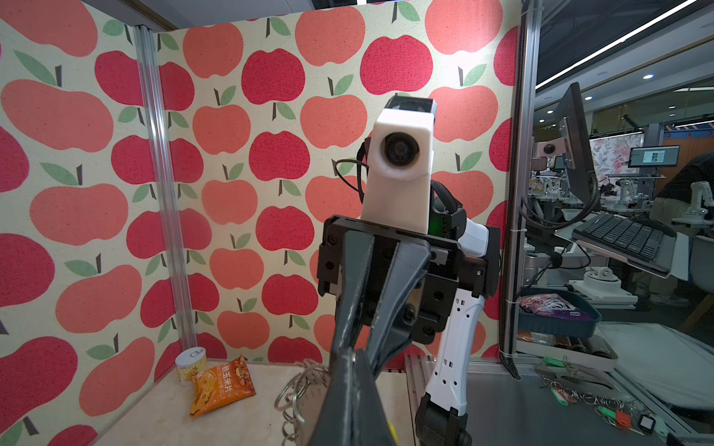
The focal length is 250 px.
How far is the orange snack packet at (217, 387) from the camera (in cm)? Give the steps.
Physical size ≈ 9.9 cm
Opposite edges: (210, 368), (224, 405)
Size in pixels = √((224 − 210)² + (405 − 368)²) = 40 px
Depth = focal length × physical size / size in pixels = 250 × 9.9 / 40 = 61.9 cm
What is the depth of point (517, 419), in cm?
57.2
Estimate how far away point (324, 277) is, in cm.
19.8
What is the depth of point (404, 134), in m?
0.143
